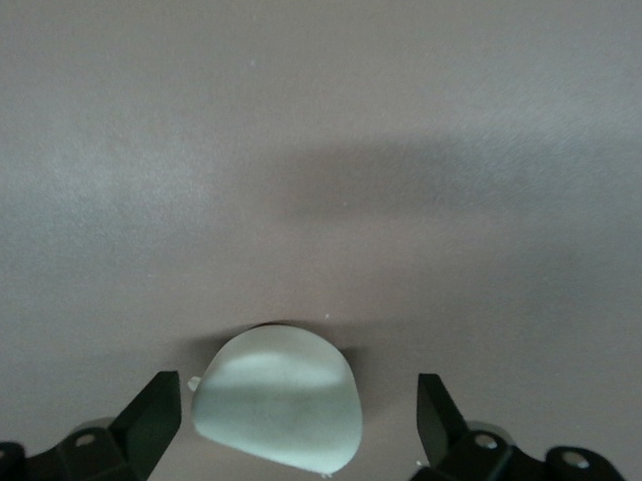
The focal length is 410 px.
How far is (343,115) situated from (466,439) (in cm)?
12.1

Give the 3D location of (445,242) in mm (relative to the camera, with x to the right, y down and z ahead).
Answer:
(53, 1, 171)

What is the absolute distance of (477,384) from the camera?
0.181 m

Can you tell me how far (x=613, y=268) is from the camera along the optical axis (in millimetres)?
176

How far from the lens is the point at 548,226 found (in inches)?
6.79

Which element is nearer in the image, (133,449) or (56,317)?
(133,449)

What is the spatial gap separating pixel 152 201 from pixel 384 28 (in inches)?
4.53

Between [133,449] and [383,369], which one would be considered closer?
[133,449]

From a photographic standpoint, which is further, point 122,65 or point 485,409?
point 485,409

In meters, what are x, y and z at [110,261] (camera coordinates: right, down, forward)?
(-0.087, 0.009, 0.167)

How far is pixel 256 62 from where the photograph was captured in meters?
0.158

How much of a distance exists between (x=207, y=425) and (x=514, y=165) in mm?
160

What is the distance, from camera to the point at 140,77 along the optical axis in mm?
157

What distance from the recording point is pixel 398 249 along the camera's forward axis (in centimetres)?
17.1

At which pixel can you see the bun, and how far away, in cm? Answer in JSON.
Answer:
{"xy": [276, 403], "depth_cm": 14.9}

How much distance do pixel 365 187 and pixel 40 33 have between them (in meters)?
0.137

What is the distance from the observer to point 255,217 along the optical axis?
0.167 meters

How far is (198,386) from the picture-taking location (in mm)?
155
